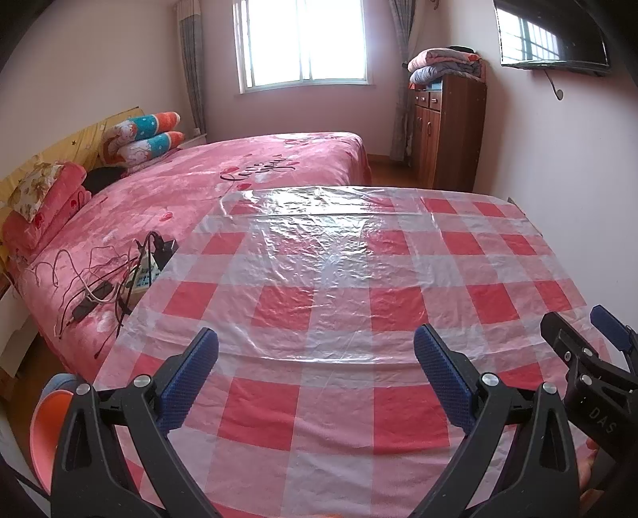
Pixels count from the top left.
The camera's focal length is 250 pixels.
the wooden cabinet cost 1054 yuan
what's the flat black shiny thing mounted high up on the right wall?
a tv
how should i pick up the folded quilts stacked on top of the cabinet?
support the stack from underneath
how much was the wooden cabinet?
the wooden cabinet cost 1054 yuan.
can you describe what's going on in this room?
it's a bedroom with a big bed under a pink patterned cover, and some tangled cables lying on it. in front is a surface draped in a red and white checked plastic cloth, with black gripper parts with blue pads reaching in. a bright window and a brown wooden cabinet are in the back.
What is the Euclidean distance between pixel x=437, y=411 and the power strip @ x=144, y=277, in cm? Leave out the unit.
51.3
